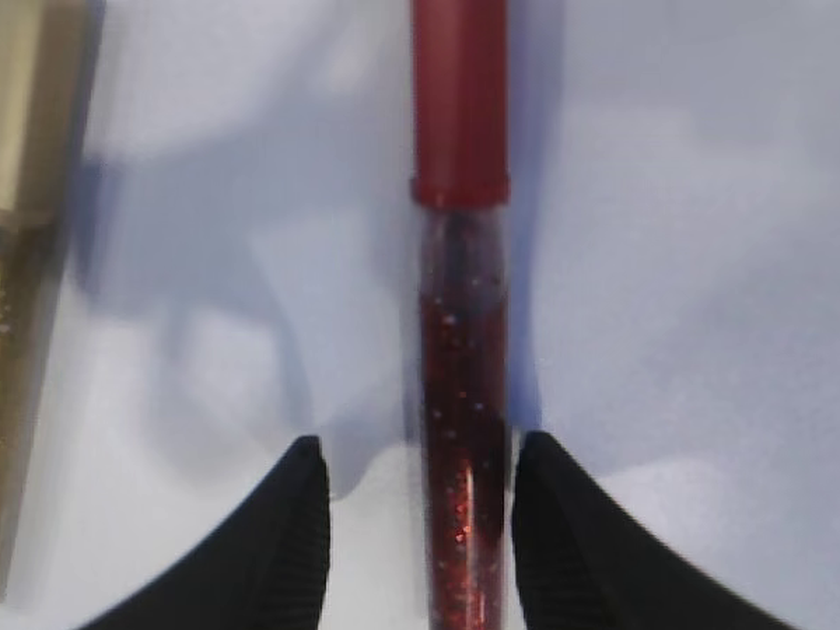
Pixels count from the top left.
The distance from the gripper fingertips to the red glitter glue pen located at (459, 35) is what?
70 mm

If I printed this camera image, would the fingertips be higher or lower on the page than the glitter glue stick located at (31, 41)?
Lower

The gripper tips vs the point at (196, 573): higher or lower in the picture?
Higher

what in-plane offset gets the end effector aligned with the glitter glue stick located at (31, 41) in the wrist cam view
Left by 50 mm, up by 68 mm

